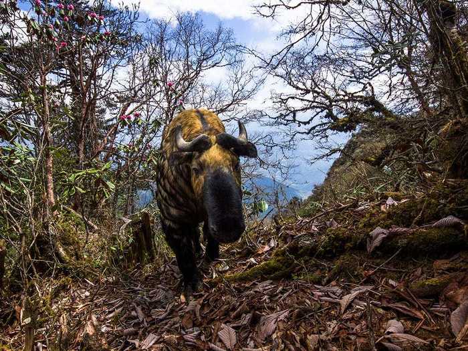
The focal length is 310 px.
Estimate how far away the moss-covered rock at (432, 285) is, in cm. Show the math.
Endpoints: (409, 289), (450, 281)
Real span ~ 25.8 cm
Span in the image = sqrt((450 - 409)**2 + (289 - 281)**2) = 42 px
Distance = focal length * real span / span in the image = 310 * 25.8 / 42 = 190.4 cm
